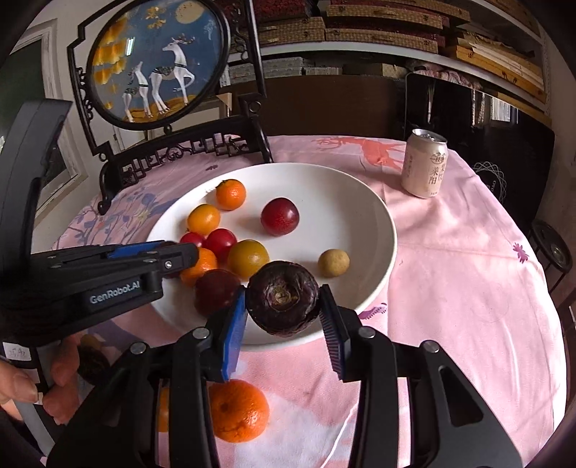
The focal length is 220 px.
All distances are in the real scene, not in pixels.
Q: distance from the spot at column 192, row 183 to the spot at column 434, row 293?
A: 38.8 centimeters.
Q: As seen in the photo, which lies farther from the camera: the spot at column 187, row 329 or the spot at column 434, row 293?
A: The spot at column 434, row 293.
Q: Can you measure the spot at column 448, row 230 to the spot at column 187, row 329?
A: 27.9 centimeters.
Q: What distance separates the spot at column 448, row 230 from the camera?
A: 20.9 centimeters.
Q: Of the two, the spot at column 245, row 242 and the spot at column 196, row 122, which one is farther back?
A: The spot at column 196, row 122.
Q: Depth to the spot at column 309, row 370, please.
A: 13.4 centimeters.
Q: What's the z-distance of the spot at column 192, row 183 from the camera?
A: 36.4 centimeters.
